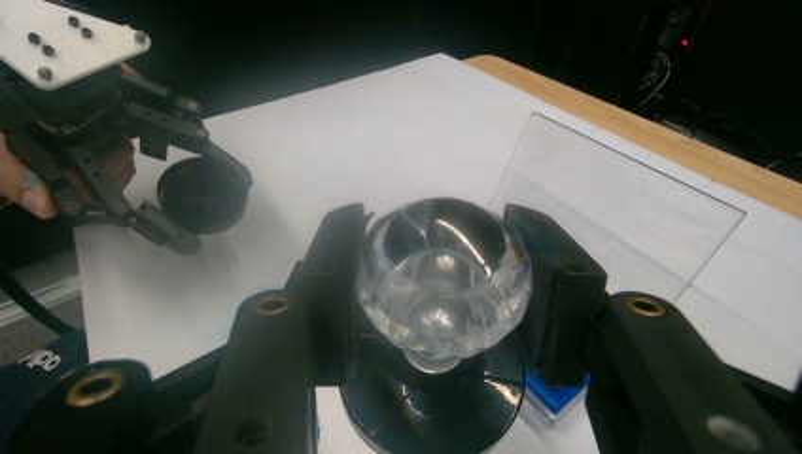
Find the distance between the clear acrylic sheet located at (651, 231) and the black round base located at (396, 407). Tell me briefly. Approximately 20.9cm.
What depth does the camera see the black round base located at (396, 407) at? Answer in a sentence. The depth is 11.0cm.
